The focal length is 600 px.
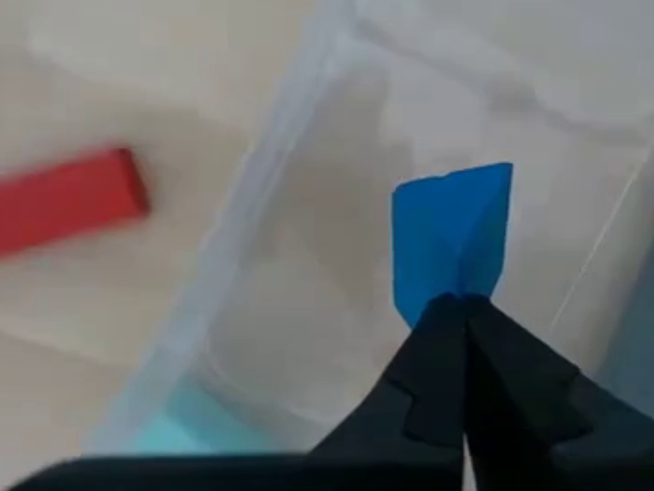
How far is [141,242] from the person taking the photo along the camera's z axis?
0.21 m

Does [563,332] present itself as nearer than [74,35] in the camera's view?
No

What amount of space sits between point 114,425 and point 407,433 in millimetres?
192

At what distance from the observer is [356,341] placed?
0.726 ft

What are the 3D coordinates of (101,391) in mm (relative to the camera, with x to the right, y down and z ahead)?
(-79, 52, 225)

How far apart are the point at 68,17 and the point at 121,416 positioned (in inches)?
5.45

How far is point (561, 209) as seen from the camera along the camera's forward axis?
21.1 cm

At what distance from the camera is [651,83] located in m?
0.20

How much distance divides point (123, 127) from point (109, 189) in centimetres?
2.2

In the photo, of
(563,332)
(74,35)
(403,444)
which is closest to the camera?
(403,444)

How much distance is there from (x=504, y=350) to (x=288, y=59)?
0.490 ft

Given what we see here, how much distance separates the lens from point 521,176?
8.22 inches

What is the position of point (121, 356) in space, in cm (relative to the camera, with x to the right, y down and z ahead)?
(-7.2, 3.9, 22.2)

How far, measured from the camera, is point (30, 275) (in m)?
0.22

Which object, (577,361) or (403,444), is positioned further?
(577,361)

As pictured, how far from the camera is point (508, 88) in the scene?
0.20 meters

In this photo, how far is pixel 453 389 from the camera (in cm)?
7.0

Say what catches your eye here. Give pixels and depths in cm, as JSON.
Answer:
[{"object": "flat red block", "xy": [10, 213], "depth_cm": 20.3}, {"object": "blue wedge-shaped block", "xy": [447, 239], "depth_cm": 11.5}]
